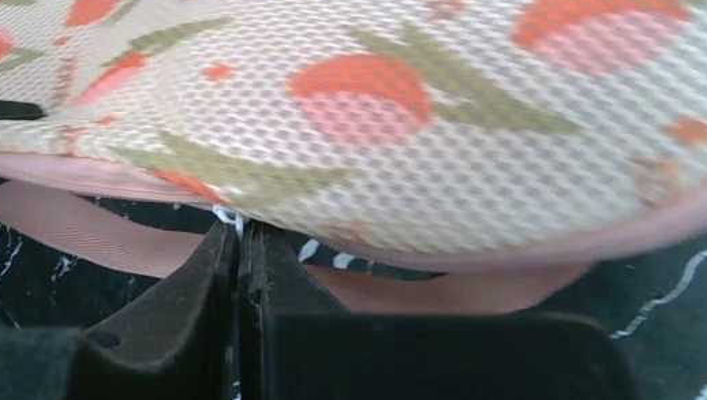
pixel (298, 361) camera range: 4.0 centimetres.
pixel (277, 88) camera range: 13.4 centimetres.
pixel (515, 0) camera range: 12.5 centimetres.
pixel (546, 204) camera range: 11.7 centimetres.
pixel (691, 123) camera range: 11.3 centimetres.
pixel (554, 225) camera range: 11.7 centimetres.
